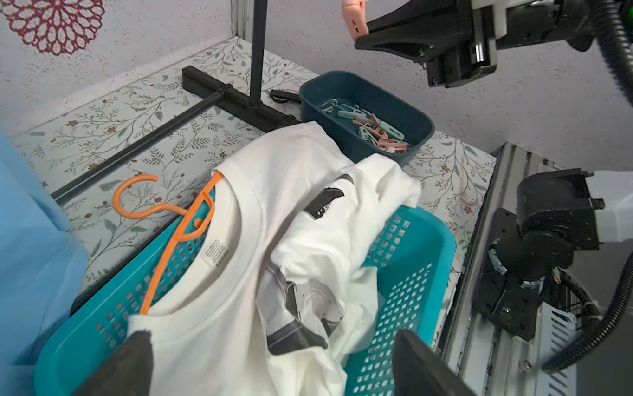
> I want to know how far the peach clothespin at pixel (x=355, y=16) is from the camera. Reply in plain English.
From the viewpoint of this photo, the peach clothespin at pixel (x=355, y=16) is 23.6 cm away.
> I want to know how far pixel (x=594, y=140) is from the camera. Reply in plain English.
From the viewpoint of this photo, pixel (x=594, y=140) is 64.3 cm away.
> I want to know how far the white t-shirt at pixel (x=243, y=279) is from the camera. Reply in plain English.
From the viewpoint of this photo, the white t-shirt at pixel (x=243, y=279) is 28.3 cm away.
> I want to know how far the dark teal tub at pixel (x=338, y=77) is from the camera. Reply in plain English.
From the viewpoint of this photo, the dark teal tub at pixel (x=338, y=77) is 67.5 cm away.
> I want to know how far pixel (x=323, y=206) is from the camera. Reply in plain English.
From the viewpoint of this photo, pixel (x=323, y=206) is 32.0 cm away.
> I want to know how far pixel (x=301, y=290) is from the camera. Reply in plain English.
From the viewpoint of this photo, pixel (x=301, y=290) is 27.7 cm away.
